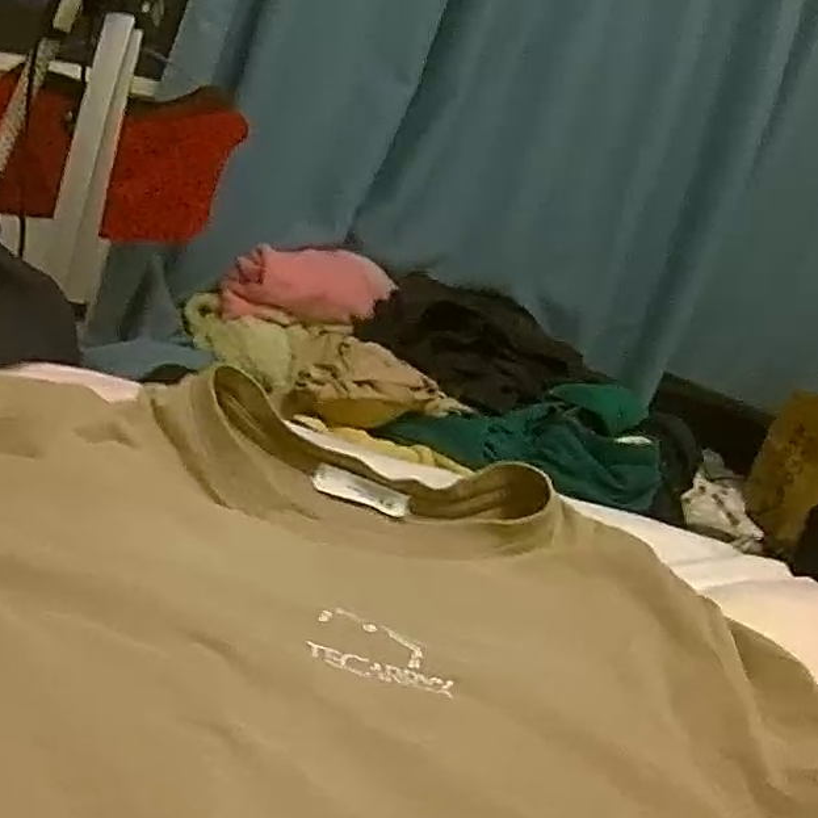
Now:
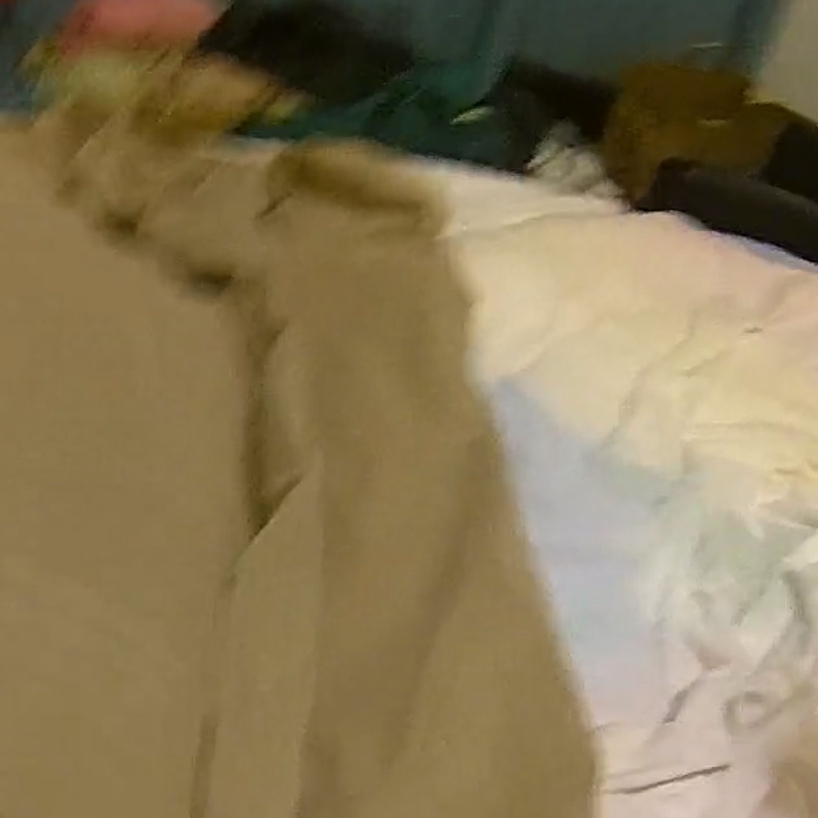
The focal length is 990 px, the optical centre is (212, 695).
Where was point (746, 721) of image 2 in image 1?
out of view
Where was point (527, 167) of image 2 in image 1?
[677, 502]
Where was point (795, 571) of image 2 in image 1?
out of view
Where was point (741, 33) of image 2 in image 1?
out of view
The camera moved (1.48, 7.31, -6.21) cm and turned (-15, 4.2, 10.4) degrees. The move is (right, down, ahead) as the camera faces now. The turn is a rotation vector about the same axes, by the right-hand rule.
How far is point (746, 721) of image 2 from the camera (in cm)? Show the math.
Same point in image 1: out of view, so can't triangulate
Estimated depth: about 36.3 cm
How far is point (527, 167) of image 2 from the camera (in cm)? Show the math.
Same point in image 1: (677, 502)
Lens distortion: too large to triangulate
Estimated depth: about 127.2 cm
